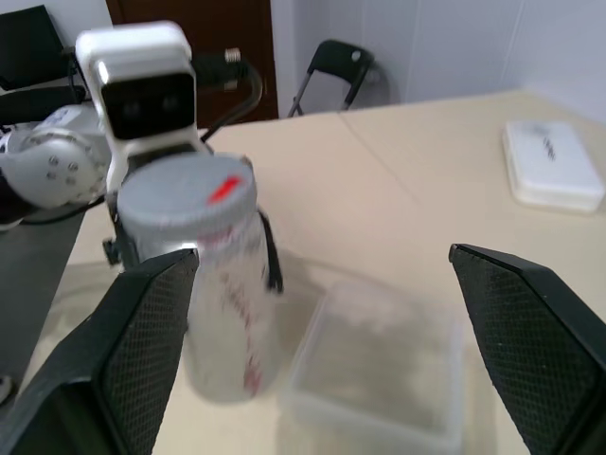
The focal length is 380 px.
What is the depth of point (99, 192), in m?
0.28
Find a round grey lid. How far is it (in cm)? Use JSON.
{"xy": [184, 196], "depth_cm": 14.3}
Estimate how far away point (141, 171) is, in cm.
16.6
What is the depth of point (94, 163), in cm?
25.9
